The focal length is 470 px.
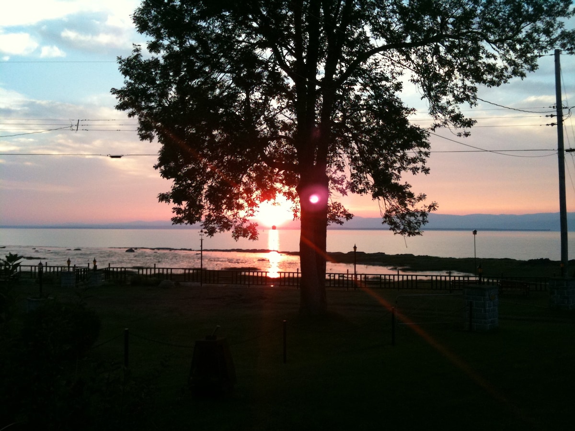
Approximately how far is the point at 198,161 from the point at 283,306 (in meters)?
8.06

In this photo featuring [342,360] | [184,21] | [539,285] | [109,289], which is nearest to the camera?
[342,360]

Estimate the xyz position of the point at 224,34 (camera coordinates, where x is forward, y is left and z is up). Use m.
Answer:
(15.84, 2.10, 6.09)

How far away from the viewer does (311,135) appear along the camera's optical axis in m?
16.6

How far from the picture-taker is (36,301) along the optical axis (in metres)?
13.6

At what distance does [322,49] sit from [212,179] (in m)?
6.11

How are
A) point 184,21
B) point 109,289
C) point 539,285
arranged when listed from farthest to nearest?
point 539,285
point 109,289
point 184,21

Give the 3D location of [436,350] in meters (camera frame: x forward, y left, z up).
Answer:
(11.64, -3.67, -3.33)

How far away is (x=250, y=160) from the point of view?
53.3ft

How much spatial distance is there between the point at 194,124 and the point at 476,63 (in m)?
10.1

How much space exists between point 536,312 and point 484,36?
10.9 metres

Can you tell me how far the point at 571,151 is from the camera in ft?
76.4

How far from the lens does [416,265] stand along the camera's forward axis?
67.9 metres

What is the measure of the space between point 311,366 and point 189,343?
5.11m

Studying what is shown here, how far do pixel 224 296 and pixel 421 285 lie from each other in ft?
60.1

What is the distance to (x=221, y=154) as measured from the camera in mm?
16375

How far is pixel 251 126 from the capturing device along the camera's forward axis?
52.0 ft

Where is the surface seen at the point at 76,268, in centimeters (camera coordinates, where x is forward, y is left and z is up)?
(3142, 1406, -356)

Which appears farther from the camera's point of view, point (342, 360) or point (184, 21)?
point (184, 21)

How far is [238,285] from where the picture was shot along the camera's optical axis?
3064cm

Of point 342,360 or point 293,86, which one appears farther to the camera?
point 293,86

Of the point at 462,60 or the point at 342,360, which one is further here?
the point at 462,60

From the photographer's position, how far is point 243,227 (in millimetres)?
18406
